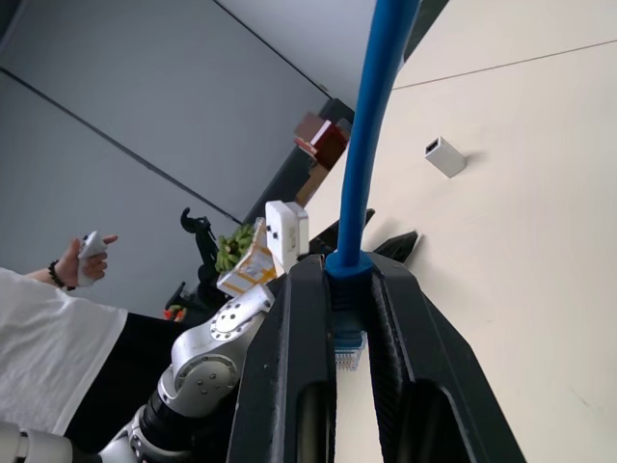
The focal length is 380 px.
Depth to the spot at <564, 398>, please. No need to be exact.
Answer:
Close to 180 mm.
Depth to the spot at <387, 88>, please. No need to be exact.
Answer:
Close to 65 mm.
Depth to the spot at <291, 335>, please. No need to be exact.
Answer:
Close to 64 mm.
